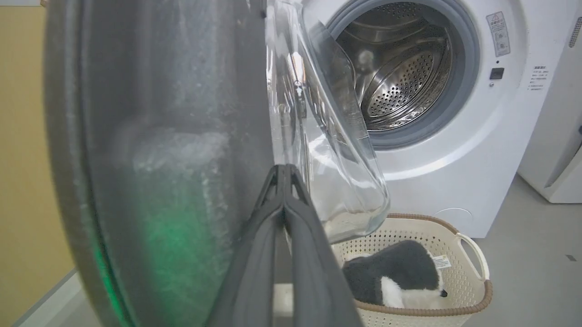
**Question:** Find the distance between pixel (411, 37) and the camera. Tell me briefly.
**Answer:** It's 74.1 cm away.

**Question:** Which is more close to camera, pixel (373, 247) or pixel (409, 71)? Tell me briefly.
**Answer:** Pixel (373, 247), I think.

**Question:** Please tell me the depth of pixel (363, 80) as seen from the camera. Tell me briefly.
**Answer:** It's about 82.6 cm away.

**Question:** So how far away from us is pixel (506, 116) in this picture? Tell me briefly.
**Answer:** Somewhere near 44.0 cm.

